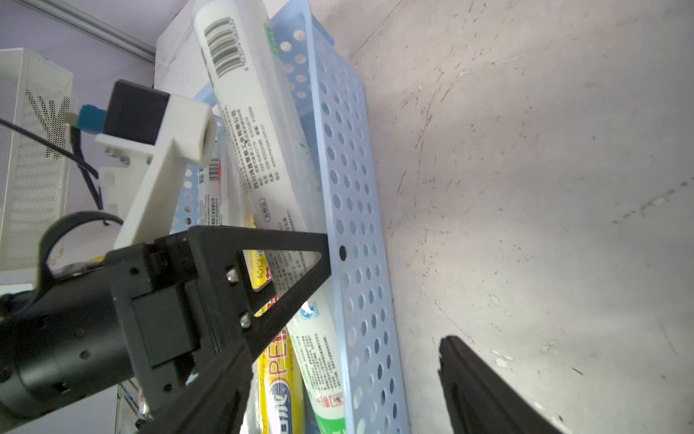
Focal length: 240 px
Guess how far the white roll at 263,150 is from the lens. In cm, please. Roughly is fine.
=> Roughly 15 centimetres
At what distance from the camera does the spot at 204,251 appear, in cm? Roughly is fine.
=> Roughly 11 centimetres
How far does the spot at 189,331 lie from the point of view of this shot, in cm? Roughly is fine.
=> Roughly 11 centimetres
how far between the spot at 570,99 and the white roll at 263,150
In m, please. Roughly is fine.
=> Roughly 0.18 metres
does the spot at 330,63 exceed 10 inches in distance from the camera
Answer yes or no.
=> No
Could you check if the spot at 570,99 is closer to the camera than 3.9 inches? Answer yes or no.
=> No
